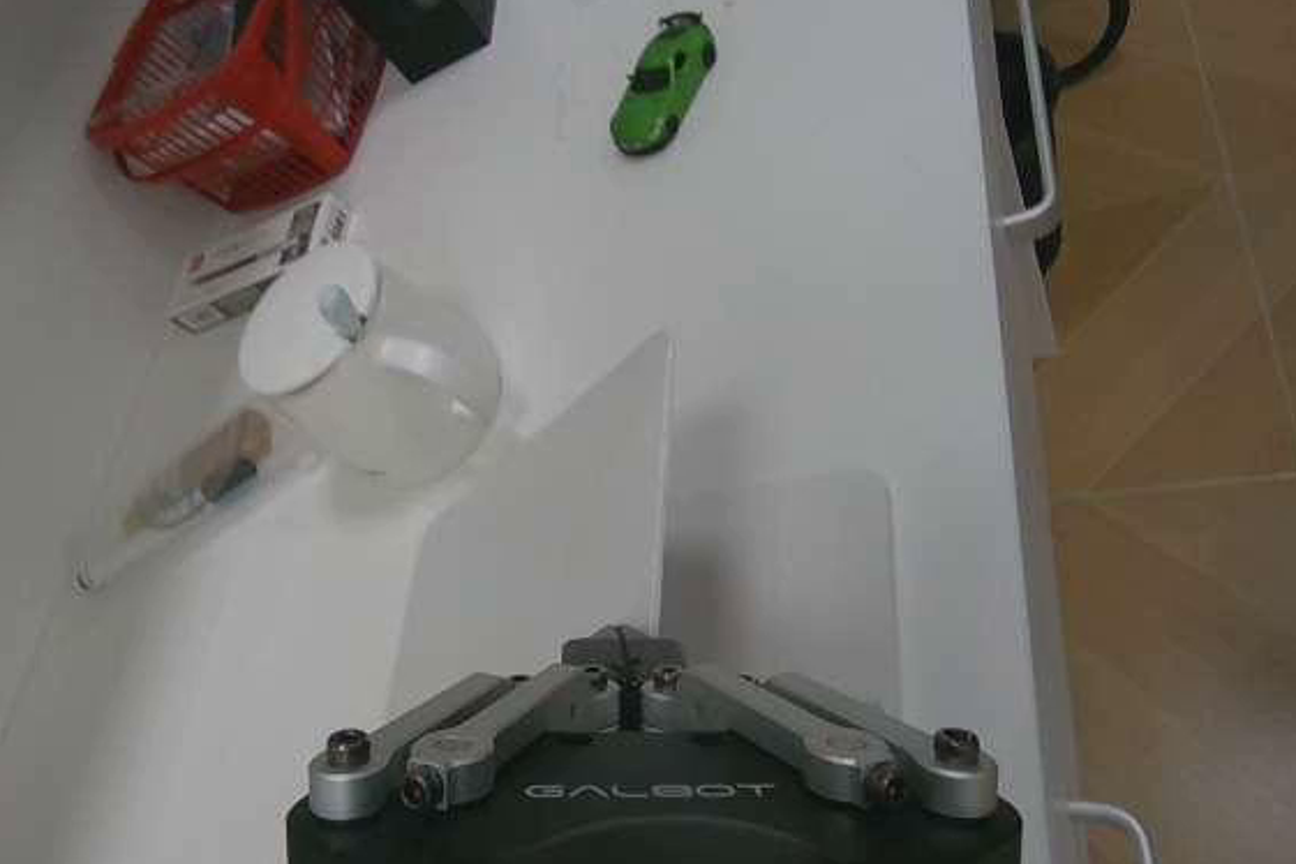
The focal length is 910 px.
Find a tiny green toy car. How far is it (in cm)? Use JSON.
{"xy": [671, 72], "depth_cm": 48.0}
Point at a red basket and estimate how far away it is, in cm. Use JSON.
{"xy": [255, 121], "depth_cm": 59.7}
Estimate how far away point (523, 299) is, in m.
0.490
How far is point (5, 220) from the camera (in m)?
0.602
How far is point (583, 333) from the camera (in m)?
0.453
